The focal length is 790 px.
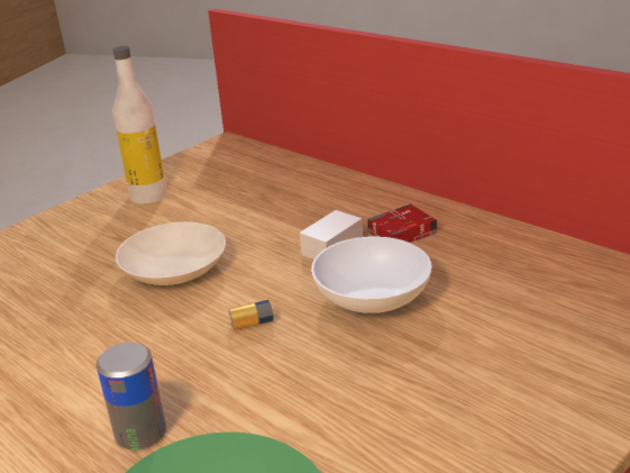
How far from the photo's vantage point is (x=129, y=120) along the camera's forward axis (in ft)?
4.815

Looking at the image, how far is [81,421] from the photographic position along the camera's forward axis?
1.002 meters

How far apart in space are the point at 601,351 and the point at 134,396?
614 millimetres

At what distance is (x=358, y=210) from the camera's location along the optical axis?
1467mm

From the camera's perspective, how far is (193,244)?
4.488ft

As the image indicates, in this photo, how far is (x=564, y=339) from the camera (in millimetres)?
1098

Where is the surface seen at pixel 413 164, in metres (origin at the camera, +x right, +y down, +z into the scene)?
(0.186, -0.135, 1.507)

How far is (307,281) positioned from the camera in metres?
1.266

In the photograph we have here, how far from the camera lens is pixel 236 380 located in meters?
1.059

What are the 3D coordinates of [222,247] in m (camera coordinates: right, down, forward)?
(-0.152, 0.019, 1.298)

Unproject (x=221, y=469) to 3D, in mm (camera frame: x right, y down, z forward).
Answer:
(-109, 272, 910)

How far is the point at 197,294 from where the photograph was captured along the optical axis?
125.0cm

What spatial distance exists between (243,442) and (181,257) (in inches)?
19.20

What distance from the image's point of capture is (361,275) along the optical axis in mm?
1258
